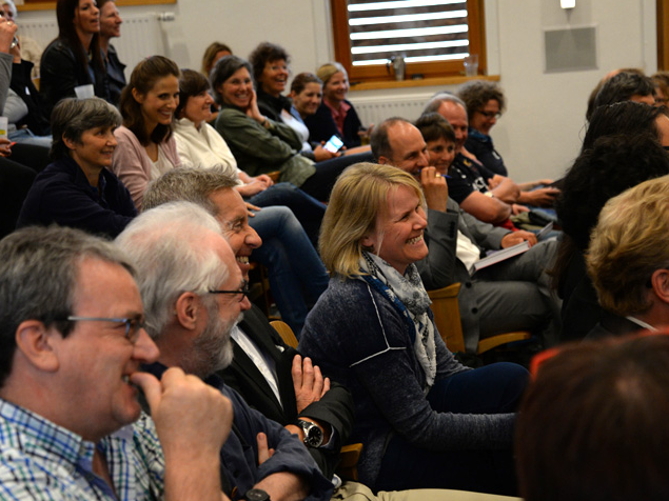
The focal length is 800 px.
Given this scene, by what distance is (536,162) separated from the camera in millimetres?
7057

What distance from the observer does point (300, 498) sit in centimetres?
157

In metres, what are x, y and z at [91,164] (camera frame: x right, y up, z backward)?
(-0.96, 0.34, -3.25)

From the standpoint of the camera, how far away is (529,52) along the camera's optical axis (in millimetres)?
6885

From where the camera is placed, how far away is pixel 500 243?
3.83 metres

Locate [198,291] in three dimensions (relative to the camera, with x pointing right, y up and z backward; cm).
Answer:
(-26, -8, -156)

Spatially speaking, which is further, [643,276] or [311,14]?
[311,14]

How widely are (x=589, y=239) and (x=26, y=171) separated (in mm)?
2551

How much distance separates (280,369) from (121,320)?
2.91 feet

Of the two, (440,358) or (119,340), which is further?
(440,358)

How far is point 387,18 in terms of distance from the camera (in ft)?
23.8

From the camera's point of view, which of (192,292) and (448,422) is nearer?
(192,292)

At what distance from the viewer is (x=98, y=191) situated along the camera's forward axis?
3.31m

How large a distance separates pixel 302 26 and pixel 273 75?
5.01 ft

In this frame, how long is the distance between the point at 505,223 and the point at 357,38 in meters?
3.58

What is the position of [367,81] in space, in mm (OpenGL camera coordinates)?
(298, 1530, -7288)

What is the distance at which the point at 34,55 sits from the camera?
5887 millimetres

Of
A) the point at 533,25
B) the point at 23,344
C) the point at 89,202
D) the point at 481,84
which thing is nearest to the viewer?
the point at 23,344

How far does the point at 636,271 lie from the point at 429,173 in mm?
1688

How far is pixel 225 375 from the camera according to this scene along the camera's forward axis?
5.95 ft

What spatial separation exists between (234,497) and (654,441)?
100 cm

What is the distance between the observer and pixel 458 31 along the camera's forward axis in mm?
7214

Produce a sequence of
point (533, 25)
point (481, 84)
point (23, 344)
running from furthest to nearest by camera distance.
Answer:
point (533, 25) > point (481, 84) > point (23, 344)
